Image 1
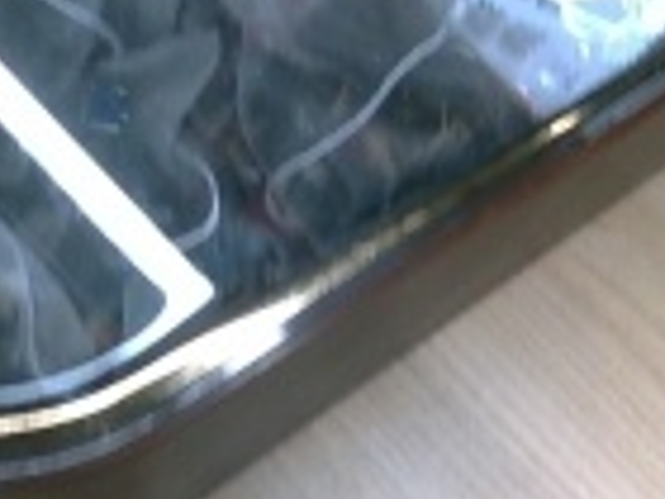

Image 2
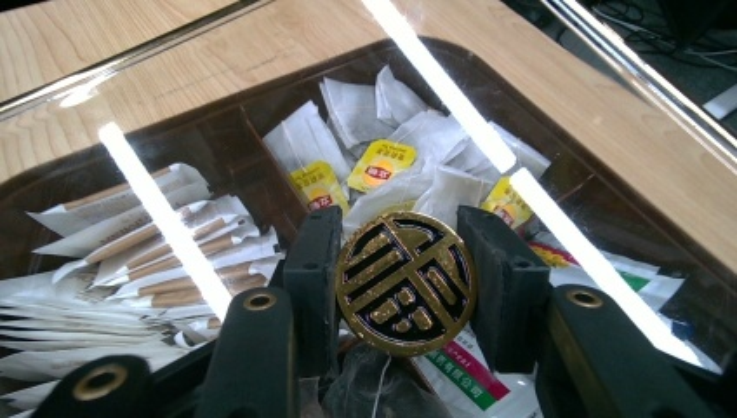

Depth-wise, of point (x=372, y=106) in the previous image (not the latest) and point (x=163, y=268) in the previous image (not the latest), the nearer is point (x=163, y=268) in the previous image (not the latest).
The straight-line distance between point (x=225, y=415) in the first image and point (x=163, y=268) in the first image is 0.024 m.
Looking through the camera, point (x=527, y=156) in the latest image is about 0.197 m away.
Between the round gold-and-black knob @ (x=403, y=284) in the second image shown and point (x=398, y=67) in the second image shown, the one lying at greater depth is point (x=398, y=67) in the second image shown.
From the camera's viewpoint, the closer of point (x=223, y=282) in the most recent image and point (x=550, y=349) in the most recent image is point (x=550, y=349) in the most recent image.
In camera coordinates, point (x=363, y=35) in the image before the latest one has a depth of 0.171 m.
